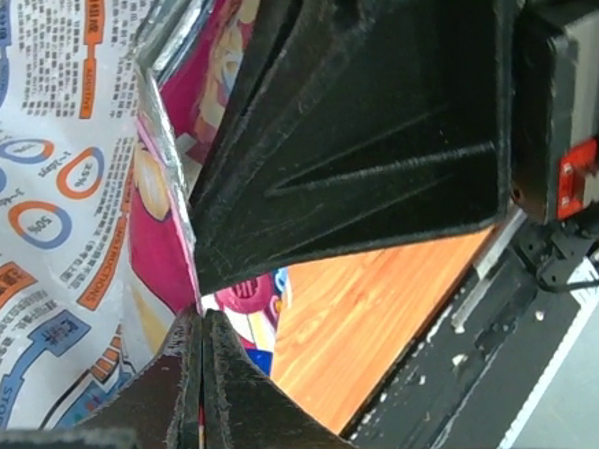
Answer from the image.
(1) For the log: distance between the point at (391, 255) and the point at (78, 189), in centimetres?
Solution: 34.1 cm
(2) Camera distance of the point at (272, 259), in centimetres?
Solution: 14.5 cm
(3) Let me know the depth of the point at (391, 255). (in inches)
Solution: 20.4 in
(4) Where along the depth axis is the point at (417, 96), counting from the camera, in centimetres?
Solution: 12.8 cm
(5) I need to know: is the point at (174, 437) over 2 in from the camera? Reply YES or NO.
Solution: YES
